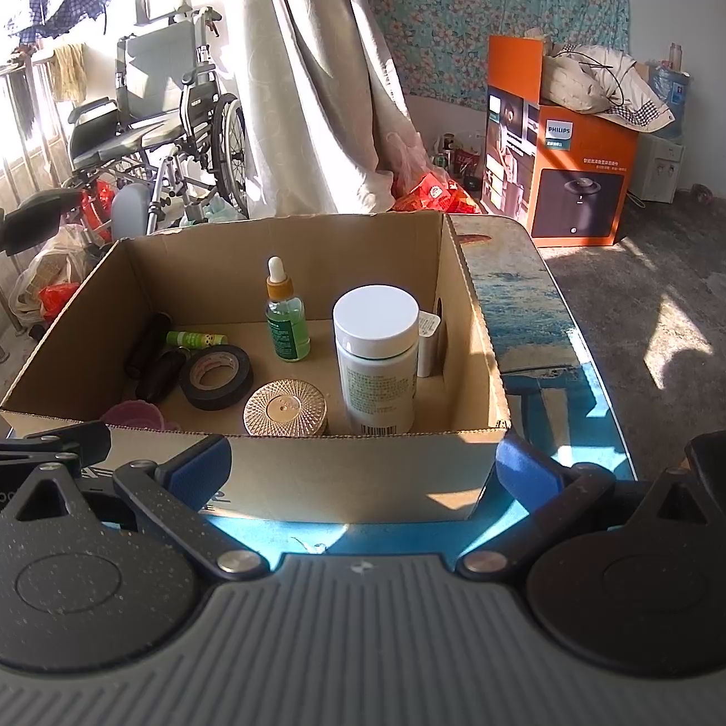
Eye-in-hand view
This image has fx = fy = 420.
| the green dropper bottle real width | 3 cm. |
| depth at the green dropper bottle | 34 cm. |
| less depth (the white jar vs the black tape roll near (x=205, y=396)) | The white jar. |
